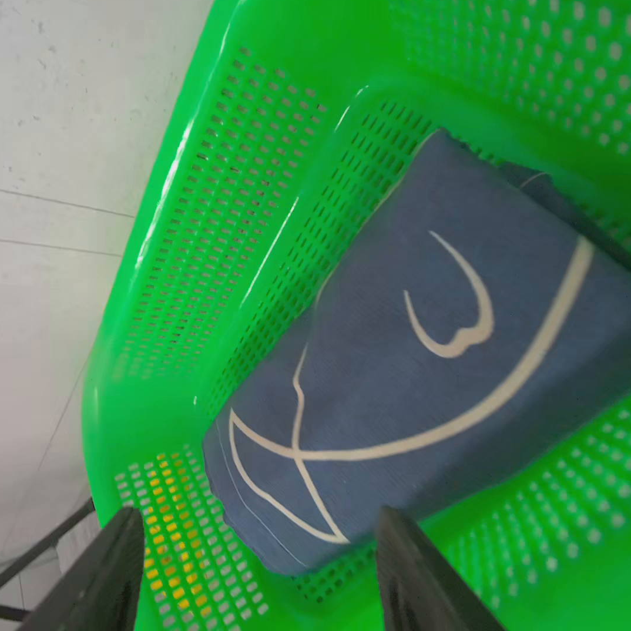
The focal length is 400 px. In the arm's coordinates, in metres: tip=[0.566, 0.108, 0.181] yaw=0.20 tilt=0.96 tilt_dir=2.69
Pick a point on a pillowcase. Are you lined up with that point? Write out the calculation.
Pillowcase: pixel (443, 366)
Where the gripper would land, going straight down: (455, 435)
Error right in the picture ≈ -0.002 m
Error up in the picture ≈ 0.026 m
Picture right, in the arm's axes = (cos(yaw), sin(yaw)) = (cos(0.20), sin(0.20)) = (0.980, 0.199)
Picture up, in the arm's axes = (-sin(yaw), cos(yaw)) = (-0.199, 0.980)
Move = error right × picture right + error up × picture up = -0.002 × (0.980, 0.199) + 0.026 × (-0.199, 0.980) = (-0.007, 0.025) m
Target = tip + move = (0.566, 0.108) + (-0.007, 0.025) = (0.559, 0.133) m
Distance to move = √((-0.007)² + 0.025²) = 0.026 m
Lined up (within 0.02 m)? 0.026 ≥ 0.02, so no
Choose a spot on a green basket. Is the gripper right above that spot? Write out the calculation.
Green basket: pixel (505, 18)
Where the gripper would land, going straight down: (455, 435)
Error right in the picture ≈ 0.028 m
Error up in the picture ≈ 0.146 m
Picture right, in the arm's axes = (cos(yaw), sin(yaw)) = (cos(0.20), sin(0.20)) = (0.980, 0.199)
Picture up, in the arm's axes = (-sin(yaw), cos(yaw)) = (-0.199, 0.980)
Move = error right × picture right + error up × picture up = 0.028 × (0.980, 0.199) + 0.146 × (-0.199, 0.980) = (-0.002, 0.149) m
Target = tip + move = (0.566, 0.108) + (-0.002, 0.149) = (0.564, 0.257) m
Distance to move = √((-0.002)² + 0.149²) = 0.149 m
Lined up (within 0.02 m)? 0.149 ≥ 0.02, so no
